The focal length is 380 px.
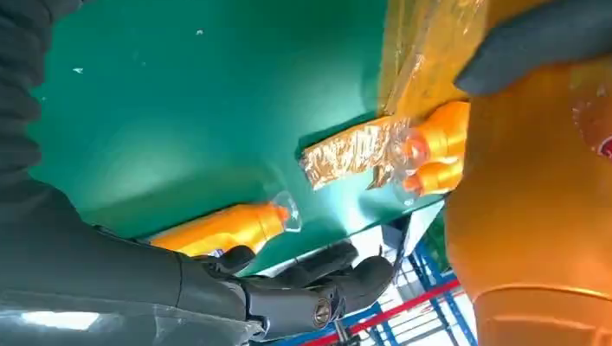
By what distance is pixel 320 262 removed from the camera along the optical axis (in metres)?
0.86

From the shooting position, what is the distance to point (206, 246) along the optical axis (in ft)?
1.55

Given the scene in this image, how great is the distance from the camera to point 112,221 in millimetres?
438

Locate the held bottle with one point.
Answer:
[554, 215]

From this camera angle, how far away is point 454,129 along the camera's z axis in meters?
0.48

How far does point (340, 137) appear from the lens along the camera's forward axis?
1.539 feet

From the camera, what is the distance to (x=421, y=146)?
485mm
